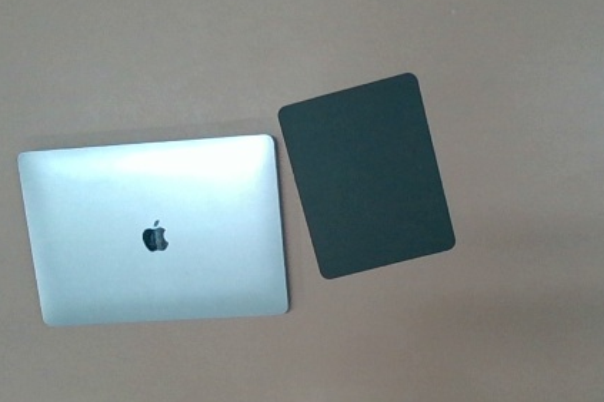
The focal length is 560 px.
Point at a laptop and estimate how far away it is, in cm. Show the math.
Location: (159, 230)
Edge pixels: (30, 242), (280, 223)
Apparent size = √((280 − 30)² + (242 − 223)²) = 251 px
Real size ≈ 30.4 cm
Distance = focal length × real size ÷ apparent size = 560 × 30.4 ÷ 251 = 67.8 cm
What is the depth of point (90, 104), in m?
0.64
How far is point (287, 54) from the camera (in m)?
0.62
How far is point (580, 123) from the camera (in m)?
0.63
